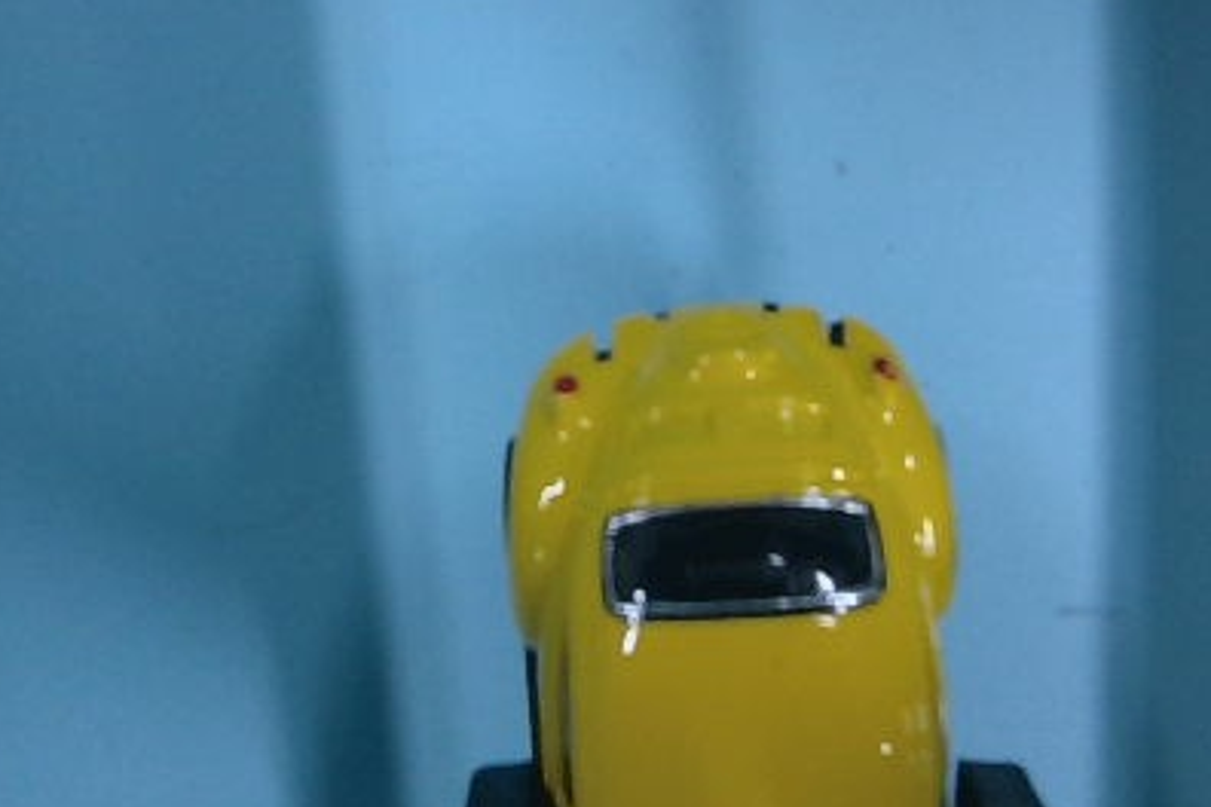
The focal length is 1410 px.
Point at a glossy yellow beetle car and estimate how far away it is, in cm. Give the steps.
Pixel: (729, 478)
Edges: (535, 690), (939, 684)
Size in pixels = √((939 - 535)² + (690 - 684)²) = 404 px
Physical size ≈ 4.1 cm
Depth = focal length × physical size / size in pixels = 1410 × 4.1 / 404 = 14.3 cm
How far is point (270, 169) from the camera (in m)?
0.180
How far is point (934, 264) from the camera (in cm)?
18.5
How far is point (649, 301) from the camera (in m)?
0.185
